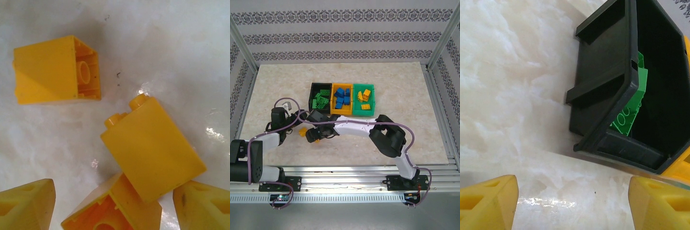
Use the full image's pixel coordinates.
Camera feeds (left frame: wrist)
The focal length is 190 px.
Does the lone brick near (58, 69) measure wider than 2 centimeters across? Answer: Yep
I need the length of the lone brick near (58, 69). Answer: 4.9 centimeters
